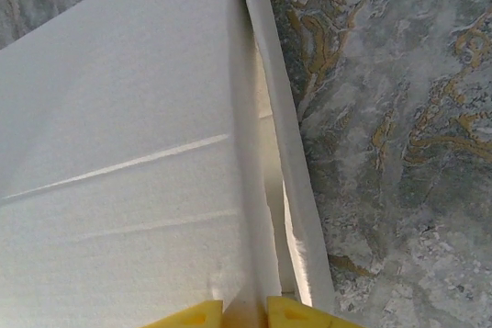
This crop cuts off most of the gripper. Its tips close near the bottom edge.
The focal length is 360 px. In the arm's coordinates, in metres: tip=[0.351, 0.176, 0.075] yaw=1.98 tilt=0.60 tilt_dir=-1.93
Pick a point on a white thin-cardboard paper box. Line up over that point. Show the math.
White thin-cardboard paper box: at (123, 143)
Going straight down, the gripper lands at: (245, 316)
Gap right in the picture ≈ -0.048 m
Gap up in the picture ≈ 0.047 m
Picture right, in the arm's axes = (cos(yaw), sin(yaw)) = (cos(1.98), sin(1.98)) = (-0.398, 0.917)
Picture up, in the arm's axes = (-sin(yaw), cos(yaw)) = (-0.917, -0.398)
Move = gap right × picture right + gap up × picture up = -0.048 × (-0.398, 0.917) + 0.047 × (-0.917, -0.398) = (-0.024, -0.063) m
Target = tip + move = (0.351, 0.176) + (-0.024, -0.063) = (0.327, 0.113) m
Length of the move = √((-0.024)² + (-0.063)²) = 0.067 m
Lined up before the move (within 0.02 m)? 0.067 ≥ 0.02, so no
